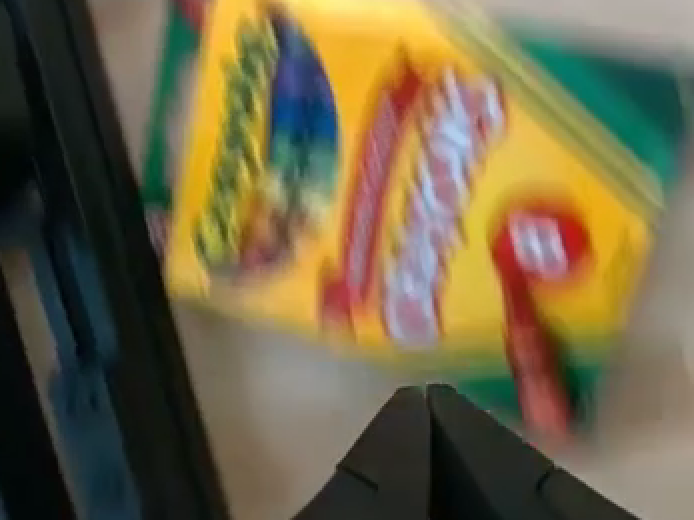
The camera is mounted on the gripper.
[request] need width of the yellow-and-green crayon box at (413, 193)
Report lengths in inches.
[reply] Looks like 2.9 in.
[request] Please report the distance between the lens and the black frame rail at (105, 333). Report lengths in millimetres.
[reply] Depth: 153 mm.
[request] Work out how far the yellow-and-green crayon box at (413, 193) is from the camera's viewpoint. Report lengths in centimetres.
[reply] Somewhere near 13.2 cm.
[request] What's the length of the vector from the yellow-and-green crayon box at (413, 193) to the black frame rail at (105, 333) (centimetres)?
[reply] They're about 8.0 cm apart.
